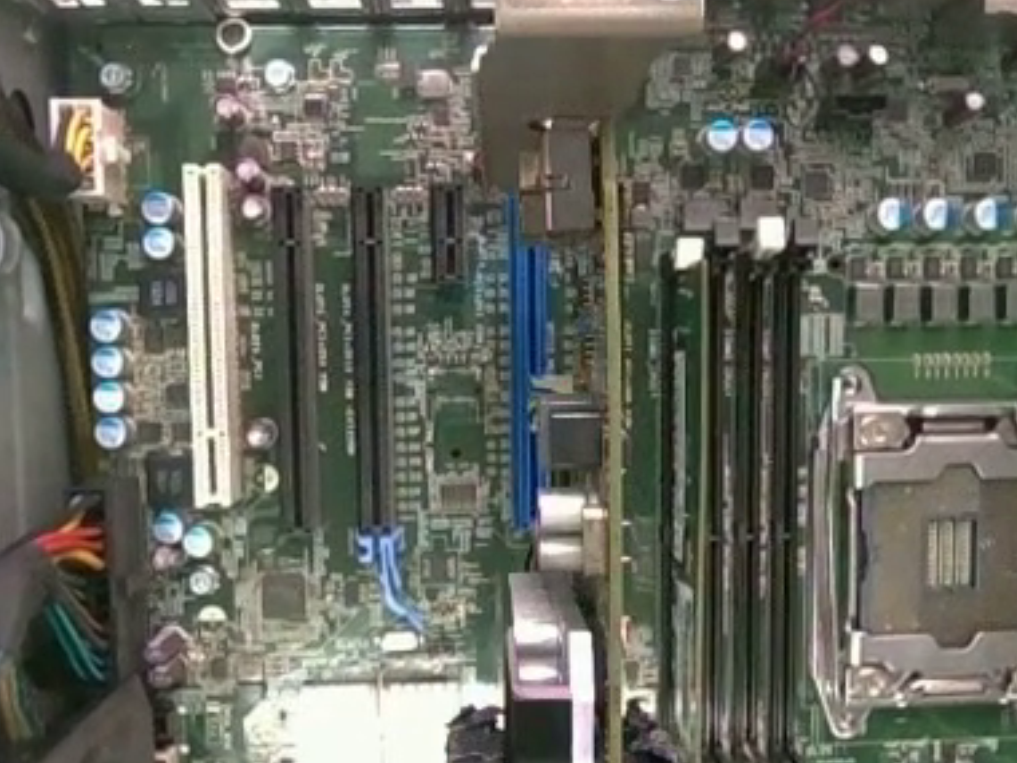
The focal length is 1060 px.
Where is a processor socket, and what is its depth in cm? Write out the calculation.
Location: (946, 504)
Endpoints: (946, 402), (946, 702)
Span in the image = 702 - 402 = 300 px
True span ≈ 8.3 cm
Depth = focal length × true span / span in the image = 1060 × 8.3 / 300 = 29.3 cm
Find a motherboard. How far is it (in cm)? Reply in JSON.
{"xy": [940, 590], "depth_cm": 29.0}
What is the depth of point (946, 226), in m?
0.283
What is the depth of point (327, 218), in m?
0.277
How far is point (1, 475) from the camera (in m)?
0.241
